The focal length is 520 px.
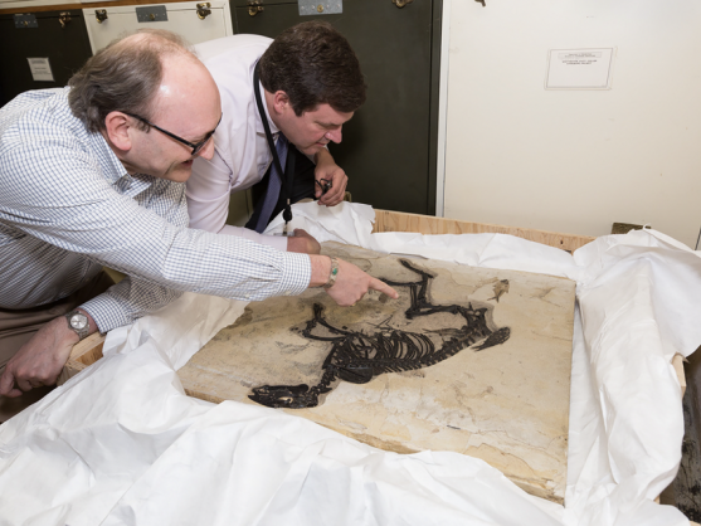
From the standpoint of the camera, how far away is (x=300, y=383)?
4.01 feet

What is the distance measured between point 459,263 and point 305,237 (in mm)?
542

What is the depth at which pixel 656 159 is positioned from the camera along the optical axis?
1.75 metres

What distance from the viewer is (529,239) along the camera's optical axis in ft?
6.04

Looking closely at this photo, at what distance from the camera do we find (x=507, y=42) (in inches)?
68.9

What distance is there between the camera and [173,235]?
3.52ft

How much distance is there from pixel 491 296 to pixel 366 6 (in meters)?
1.13

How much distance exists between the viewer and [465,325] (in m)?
1.43

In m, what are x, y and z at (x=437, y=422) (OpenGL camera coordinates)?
(0.18, -0.33, -1.09)

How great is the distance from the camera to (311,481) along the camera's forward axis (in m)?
0.88

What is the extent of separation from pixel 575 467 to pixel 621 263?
71cm

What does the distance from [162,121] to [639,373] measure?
3.51ft

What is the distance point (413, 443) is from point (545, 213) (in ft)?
4.06

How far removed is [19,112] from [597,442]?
1.36 m

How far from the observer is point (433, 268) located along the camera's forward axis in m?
1.72

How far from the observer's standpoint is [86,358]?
1269 mm

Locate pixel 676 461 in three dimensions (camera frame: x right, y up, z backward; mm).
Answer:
(544, -332, -898)

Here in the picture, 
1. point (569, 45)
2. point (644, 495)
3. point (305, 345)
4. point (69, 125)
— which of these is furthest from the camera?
point (569, 45)

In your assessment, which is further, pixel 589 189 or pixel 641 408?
pixel 589 189

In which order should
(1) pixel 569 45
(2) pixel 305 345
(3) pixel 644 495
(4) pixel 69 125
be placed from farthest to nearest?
(1) pixel 569 45 → (2) pixel 305 345 → (4) pixel 69 125 → (3) pixel 644 495

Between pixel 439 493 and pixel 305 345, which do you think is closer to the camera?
pixel 439 493

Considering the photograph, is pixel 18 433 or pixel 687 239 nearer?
pixel 18 433

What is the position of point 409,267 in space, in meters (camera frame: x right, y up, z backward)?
(0.20, -0.01, -1.74)
